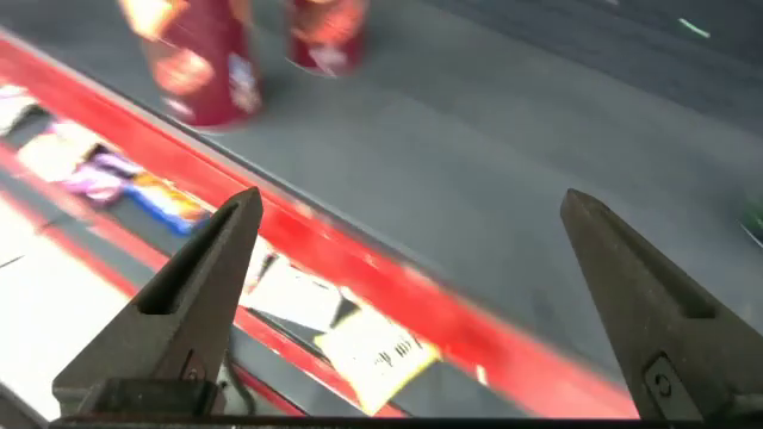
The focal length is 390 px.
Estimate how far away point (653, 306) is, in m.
0.08
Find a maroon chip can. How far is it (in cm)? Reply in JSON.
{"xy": [327, 19], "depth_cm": 29.2}
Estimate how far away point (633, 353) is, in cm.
8.5
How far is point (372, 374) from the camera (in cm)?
56.2
